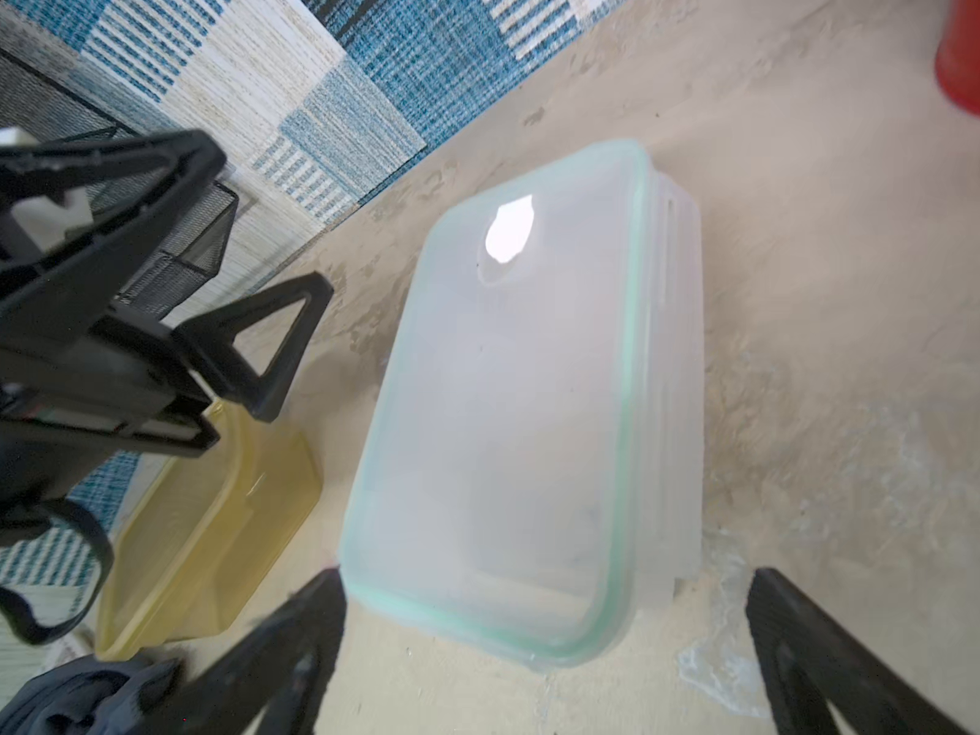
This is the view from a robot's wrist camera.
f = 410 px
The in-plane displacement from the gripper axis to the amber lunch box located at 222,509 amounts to 8.7 inches left and 4.6 inches down.
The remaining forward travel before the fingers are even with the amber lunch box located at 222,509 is 5.6 inches.
